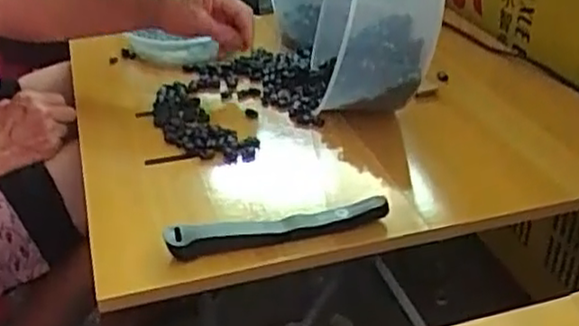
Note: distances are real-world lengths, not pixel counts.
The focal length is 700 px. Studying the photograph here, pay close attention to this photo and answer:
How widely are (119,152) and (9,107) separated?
5.47 inches

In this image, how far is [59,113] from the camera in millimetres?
825

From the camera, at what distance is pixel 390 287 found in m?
1.224

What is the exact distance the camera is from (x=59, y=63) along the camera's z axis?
105.3 centimetres

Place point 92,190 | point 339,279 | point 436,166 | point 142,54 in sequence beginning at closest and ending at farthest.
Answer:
point 92,190
point 436,166
point 142,54
point 339,279

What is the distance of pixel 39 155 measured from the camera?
0.807 meters

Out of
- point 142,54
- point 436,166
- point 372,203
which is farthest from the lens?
point 142,54

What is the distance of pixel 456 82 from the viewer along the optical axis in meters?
0.935

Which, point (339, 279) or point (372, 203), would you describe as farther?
point (339, 279)

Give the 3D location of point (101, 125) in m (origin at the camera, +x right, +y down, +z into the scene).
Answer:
(-0.225, -0.045, 0.836)

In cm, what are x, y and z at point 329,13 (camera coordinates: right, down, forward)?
(5.5, -20.6, 96.0)

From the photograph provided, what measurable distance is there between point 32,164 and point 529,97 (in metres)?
0.573

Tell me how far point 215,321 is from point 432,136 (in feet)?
2.052

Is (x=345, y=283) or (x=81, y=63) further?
(x=345, y=283)

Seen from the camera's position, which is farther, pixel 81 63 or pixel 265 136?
pixel 81 63

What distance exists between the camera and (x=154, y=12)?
0.871 metres

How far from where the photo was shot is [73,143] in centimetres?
82.1

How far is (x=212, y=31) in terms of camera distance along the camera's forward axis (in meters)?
0.883

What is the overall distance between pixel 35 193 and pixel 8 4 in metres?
0.259

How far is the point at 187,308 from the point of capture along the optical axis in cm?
128.9

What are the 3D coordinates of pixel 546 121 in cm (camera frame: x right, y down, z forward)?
(29.6, -4.8, 81.2)

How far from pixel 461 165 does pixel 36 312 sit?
55.7 cm

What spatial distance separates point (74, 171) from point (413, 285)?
0.655 meters
